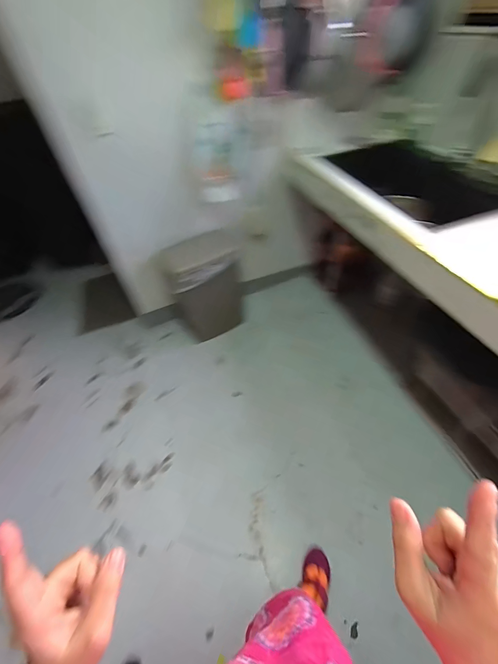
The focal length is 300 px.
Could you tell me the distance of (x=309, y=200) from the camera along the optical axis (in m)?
1.604

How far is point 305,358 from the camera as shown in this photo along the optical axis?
162.5 centimetres

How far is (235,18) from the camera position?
1.011 m

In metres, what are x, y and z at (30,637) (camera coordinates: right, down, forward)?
(-0.148, 0.206, 0.204)

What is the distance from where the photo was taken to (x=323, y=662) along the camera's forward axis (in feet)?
1.515

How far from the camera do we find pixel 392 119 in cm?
134.2

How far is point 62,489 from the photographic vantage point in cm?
138.2

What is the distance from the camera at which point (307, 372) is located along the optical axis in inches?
63.31

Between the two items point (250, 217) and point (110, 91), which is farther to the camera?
point (250, 217)

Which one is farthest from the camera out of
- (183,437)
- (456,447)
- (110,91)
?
(183,437)

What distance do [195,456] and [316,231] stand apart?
1.323m

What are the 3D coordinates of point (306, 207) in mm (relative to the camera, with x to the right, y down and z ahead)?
(309, -673, 1632)

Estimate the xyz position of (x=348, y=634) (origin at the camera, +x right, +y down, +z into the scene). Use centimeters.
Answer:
(31.6, 95.8, 95.7)

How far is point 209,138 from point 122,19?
44.1cm

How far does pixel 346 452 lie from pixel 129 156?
1.556 metres

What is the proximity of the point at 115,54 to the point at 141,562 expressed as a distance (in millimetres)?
1728

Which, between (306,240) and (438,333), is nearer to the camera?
(438,333)

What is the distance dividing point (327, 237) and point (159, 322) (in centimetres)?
109.2

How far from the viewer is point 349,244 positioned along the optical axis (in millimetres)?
1615

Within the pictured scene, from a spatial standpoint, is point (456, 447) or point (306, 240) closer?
point (456, 447)

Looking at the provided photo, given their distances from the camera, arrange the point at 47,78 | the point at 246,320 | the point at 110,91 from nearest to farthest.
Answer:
the point at 47,78 < the point at 110,91 < the point at 246,320

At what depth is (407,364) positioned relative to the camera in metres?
1.413

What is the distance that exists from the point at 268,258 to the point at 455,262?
1.037 metres
